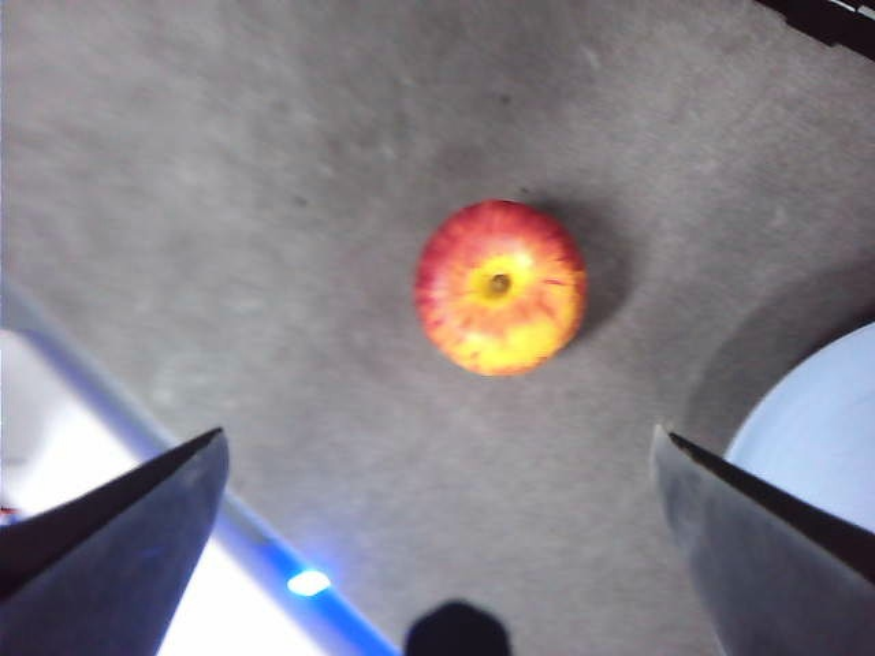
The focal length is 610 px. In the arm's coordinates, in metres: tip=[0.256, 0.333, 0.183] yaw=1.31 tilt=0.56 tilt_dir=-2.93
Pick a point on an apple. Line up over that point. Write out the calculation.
Apple: at (499, 294)
Going straight down, the gripper lands at: (539, 422)
Offset right in the picture ≈ -0.008 m
Offset up in the picture ≈ 0.052 m
Picture right, in the arm's axes = (cos(yaw), sin(yaw)) = (cos(1.31), sin(1.31)) = (0.258, 0.966)
Picture up, in the arm's axes = (-sin(yaw), cos(yaw)) = (-0.966, 0.258)
Move = offset right · picture right + offset up · picture up = -0.008 · (0.258, 0.966) + 0.052 · (-0.966, 0.258) = (-0.052, 0.006) m
New position = tip + move = (0.256, 0.333) + (-0.052, 0.006) = (0.204, 0.339) m
Distance to move = √((-0.052)² + 0.006²) = 0.052 m
Lined up before moving (within 0.02 m)? 0.052 ≥ 0.02, so no
